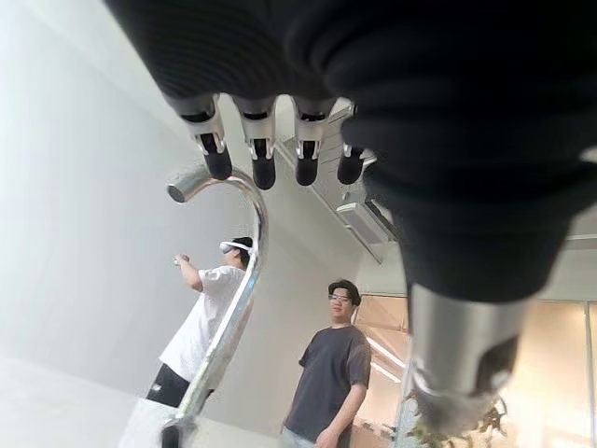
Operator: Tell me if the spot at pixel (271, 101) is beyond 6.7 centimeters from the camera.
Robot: yes
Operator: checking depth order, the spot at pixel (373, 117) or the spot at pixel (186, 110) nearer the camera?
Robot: spot at pixel (373, 117)
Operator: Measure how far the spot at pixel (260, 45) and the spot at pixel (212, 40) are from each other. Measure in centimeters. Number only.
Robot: 1.1
